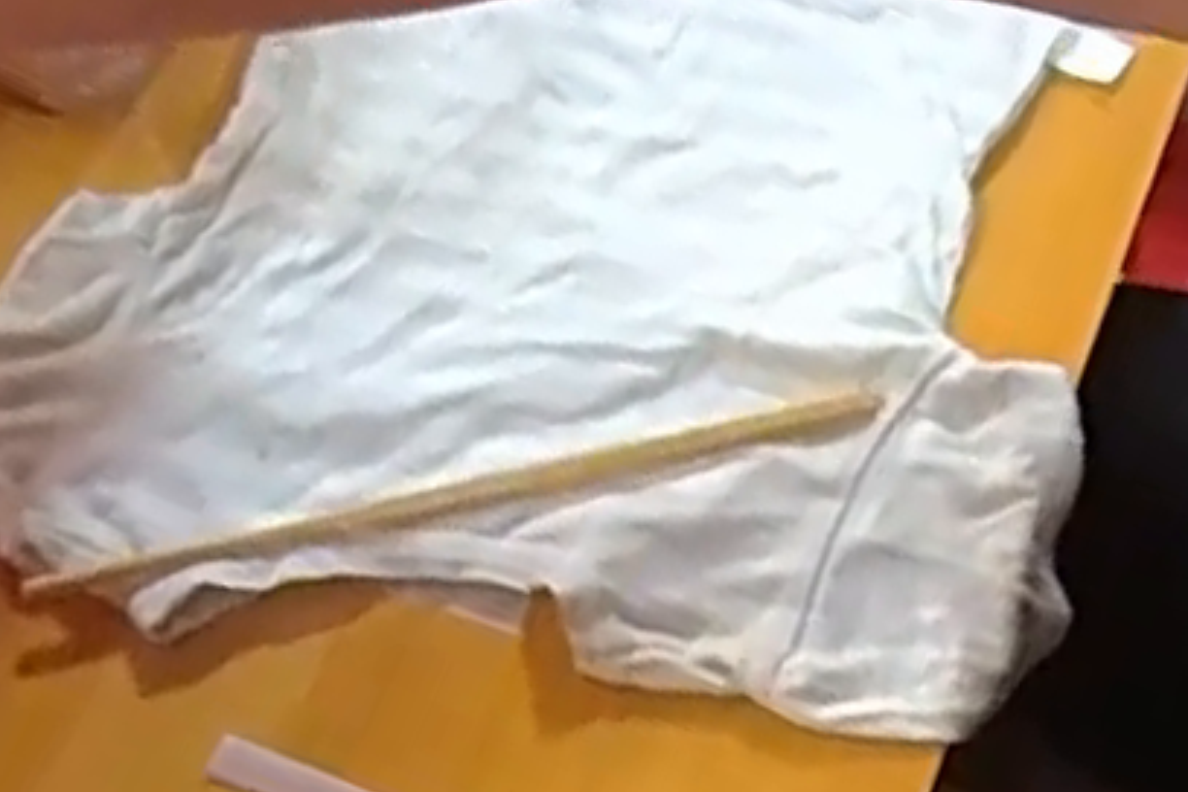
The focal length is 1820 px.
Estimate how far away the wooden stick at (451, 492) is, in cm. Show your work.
Endpoints: (26, 598), (881, 402)
True size: about 23.4 cm
Apparent size = sqrt((881 - 26)^2 + (598 - 402)^2) = 877 px
Distance from the camera = focal length * true size / apparent size = 1820 * 23.4 / 877 = 48.6 cm
